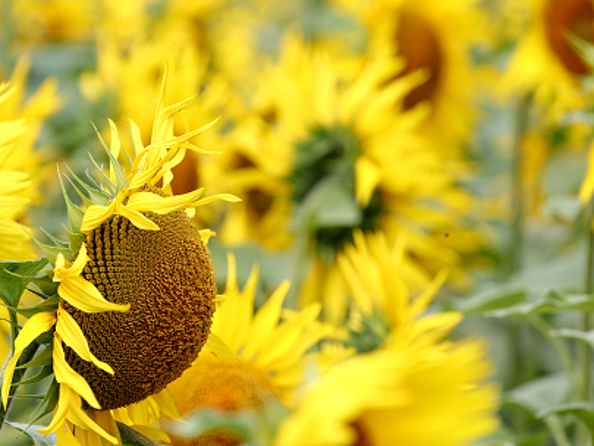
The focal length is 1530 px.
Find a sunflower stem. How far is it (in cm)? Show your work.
Position in the image: (518, 232)
Opposite edges: (512, 385), (527, 94)
Apparent span = √((527 − 512)² + (385 − 94)²) = 291 px
Real span ≈ 34.5 cm
Distance from the camera = focal length × real span / apparent span = 1530 × 34.5 / 291 = 181.4 cm
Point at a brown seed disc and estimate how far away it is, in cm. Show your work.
Position in the image: (153, 302)
Opposite edges: (121, 407), (166, 214)
Apparent span = √((166 − 121)² + (407 − 214)²) = 198 px
Real span ≈ 11.8 cm
Distance from the camera = focal length × real span / apparent span = 1530 × 11.8 / 198 = 91.2 cm
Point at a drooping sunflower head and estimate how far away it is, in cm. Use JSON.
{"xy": [121, 308], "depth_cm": 88.9}
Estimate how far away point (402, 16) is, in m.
1.926
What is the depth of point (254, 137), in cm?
164.4
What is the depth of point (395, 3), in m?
1.918
